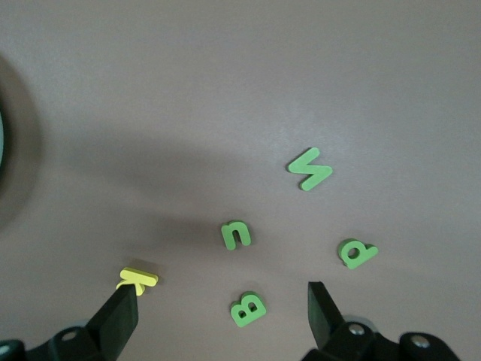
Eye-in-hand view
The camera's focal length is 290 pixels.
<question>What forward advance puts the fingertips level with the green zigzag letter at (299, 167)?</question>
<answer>~10.3 centimetres</answer>
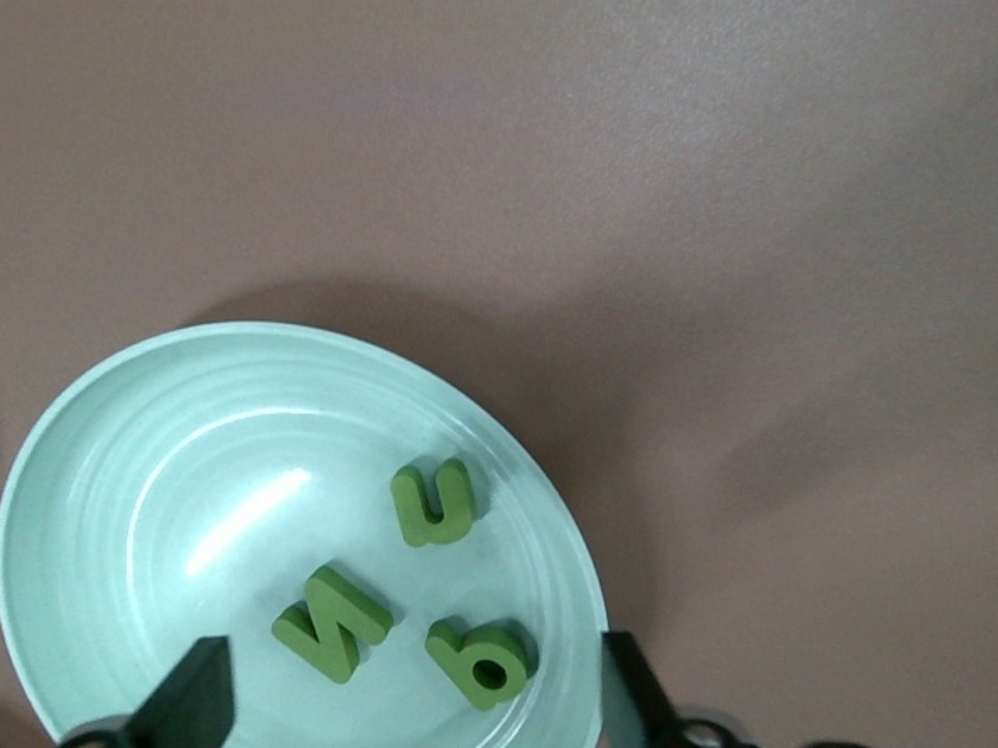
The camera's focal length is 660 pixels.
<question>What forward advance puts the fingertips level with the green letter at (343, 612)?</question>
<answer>~4.6 centimetres</answer>
